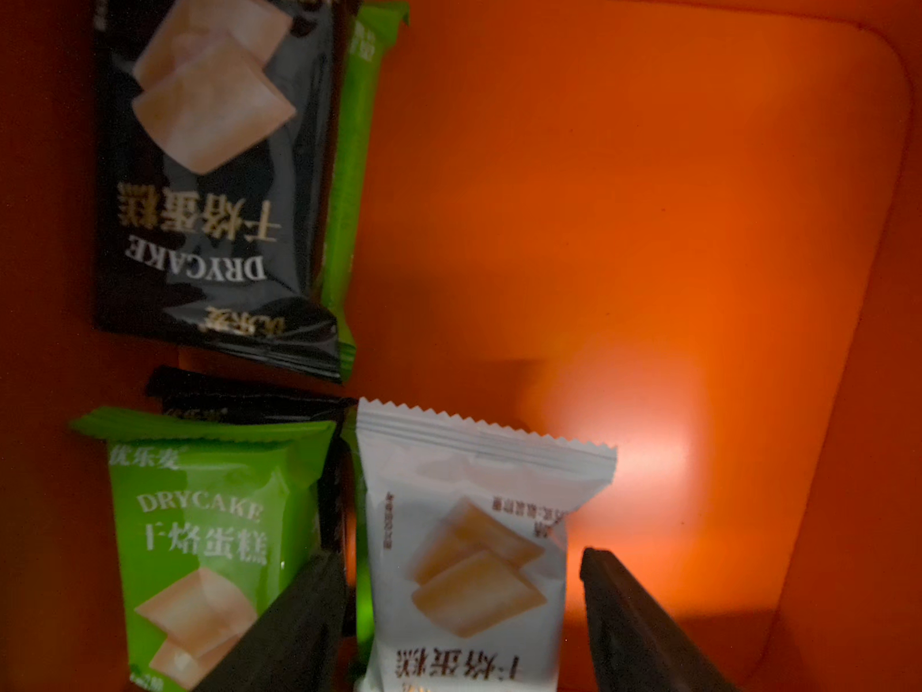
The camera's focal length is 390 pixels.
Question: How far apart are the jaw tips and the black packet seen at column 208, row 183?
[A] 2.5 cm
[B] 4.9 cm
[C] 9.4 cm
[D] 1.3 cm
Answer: C

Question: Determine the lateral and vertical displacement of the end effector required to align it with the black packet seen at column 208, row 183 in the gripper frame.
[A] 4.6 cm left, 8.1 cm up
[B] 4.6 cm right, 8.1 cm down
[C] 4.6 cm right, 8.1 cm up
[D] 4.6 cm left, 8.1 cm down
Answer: A

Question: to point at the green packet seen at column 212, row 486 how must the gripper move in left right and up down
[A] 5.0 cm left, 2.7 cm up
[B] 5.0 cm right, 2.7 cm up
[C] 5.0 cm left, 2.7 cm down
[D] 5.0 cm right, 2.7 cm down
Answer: A

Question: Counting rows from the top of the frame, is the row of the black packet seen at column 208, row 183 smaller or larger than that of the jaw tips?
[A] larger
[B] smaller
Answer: B

